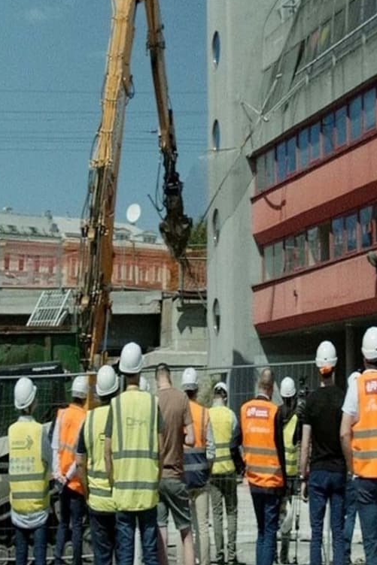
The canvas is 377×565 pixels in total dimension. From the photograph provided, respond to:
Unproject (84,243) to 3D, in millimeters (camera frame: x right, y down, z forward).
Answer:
(-2746, -1045, 35632)

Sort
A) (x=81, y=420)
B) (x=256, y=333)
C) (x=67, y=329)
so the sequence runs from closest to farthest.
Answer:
1. (x=81, y=420)
2. (x=67, y=329)
3. (x=256, y=333)

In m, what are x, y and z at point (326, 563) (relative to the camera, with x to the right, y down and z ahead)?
(1.58, 3.22, 15.53)

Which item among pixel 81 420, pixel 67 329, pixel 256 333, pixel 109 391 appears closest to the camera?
pixel 109 391

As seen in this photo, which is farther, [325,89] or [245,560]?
[325,89]

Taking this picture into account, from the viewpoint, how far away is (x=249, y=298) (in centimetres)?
4694

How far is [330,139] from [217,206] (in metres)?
9.96

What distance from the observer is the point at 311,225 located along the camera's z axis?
40.9 metres

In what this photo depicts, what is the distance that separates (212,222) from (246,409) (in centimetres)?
3651

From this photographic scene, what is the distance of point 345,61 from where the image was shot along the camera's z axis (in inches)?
1473

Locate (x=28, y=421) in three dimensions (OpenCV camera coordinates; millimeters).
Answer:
(-1427, 1248, 12083)

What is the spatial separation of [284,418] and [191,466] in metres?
1.56

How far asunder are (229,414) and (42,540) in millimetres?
3704

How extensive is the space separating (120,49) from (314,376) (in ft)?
72.7

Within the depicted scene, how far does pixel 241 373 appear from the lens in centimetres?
1727

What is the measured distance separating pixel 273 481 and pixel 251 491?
0.24 m

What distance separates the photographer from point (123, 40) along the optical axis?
1445 inches

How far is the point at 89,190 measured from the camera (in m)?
35.7

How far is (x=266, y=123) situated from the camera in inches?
1764

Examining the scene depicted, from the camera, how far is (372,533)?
10.3 meters

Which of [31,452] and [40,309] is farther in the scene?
[40,309]

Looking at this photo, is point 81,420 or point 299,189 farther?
point 299,189

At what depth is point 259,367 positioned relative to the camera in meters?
15.4
